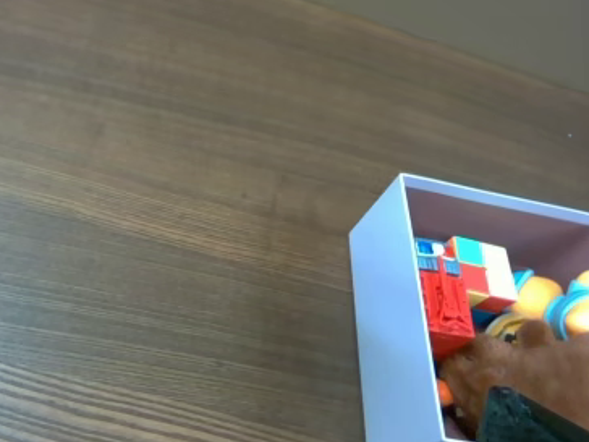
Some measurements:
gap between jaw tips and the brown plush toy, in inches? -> approx. 13.1in
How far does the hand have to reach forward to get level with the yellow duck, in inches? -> approx. 9.6in
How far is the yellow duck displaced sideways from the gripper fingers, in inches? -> right 10.2in
